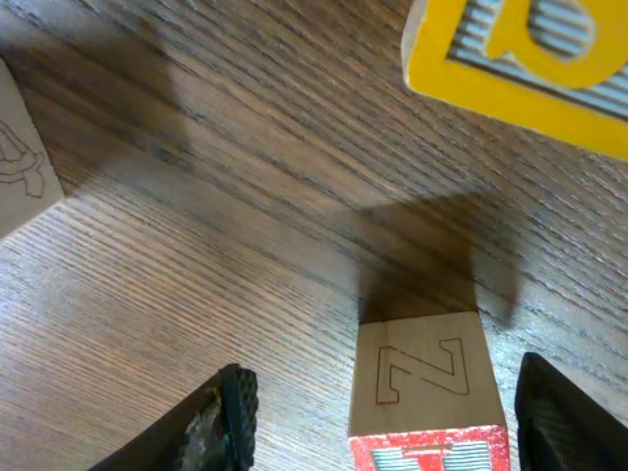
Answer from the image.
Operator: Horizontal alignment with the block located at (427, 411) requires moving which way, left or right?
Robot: right
